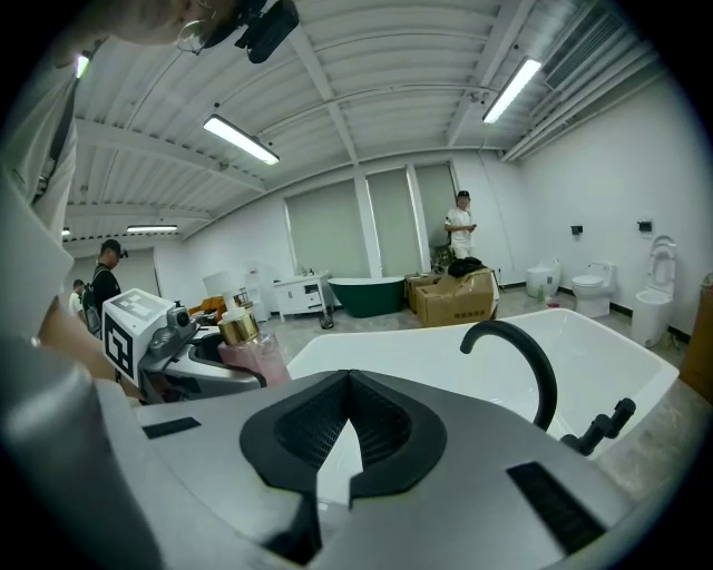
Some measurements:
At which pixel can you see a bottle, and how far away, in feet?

(252, 357), 0.4 feet

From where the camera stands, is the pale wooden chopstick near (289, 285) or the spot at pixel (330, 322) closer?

This image doesn't seem to have a pale wooden chopstick in it.

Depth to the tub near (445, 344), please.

2.2 feet

